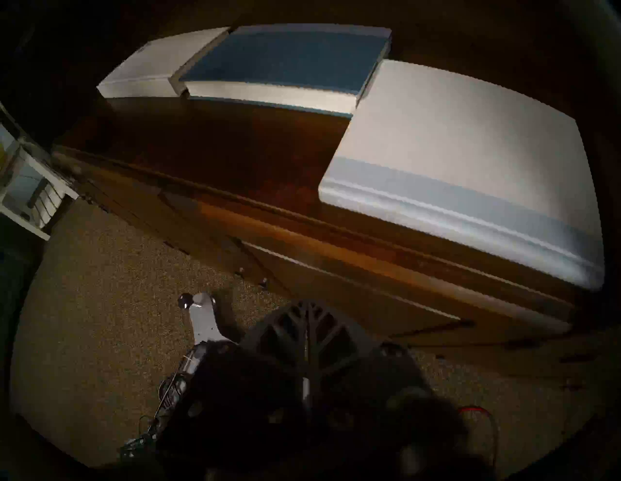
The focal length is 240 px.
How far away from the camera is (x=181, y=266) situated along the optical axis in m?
1.078

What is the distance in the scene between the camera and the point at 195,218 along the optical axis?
0.901ft

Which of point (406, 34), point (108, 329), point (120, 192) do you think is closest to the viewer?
point (406, 34)

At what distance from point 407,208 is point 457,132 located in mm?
93

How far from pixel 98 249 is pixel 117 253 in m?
0.184

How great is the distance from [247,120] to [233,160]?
6.0 centimetres

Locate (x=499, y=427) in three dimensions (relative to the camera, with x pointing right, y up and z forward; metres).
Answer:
(0.688, -0.674, 0.623)

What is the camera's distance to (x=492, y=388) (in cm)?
68.7

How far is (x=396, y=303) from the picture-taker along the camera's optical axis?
0.252 metres

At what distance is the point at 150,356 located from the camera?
928 mm

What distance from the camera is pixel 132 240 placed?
1188mm

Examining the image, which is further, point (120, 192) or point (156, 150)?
point (120, 192)

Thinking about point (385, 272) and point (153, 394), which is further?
point (153, 394)

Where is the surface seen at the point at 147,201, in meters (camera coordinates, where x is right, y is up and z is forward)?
(-0.225, 0.053, 0.313)

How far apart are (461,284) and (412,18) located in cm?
31.6

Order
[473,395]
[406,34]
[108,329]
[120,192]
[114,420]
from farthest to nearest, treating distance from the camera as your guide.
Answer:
[108,329] > [114,420] > [473,395] > [120,192] > [406,34]

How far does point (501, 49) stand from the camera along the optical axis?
0.213m

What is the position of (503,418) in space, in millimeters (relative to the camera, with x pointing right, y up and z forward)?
(707, -644, 633)

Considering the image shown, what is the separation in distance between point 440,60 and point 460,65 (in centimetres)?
2.6

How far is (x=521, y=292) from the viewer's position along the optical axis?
0.150 m

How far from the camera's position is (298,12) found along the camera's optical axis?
0.282 m

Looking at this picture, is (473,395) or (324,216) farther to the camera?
(473,395)

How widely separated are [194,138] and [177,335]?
0.962 meters
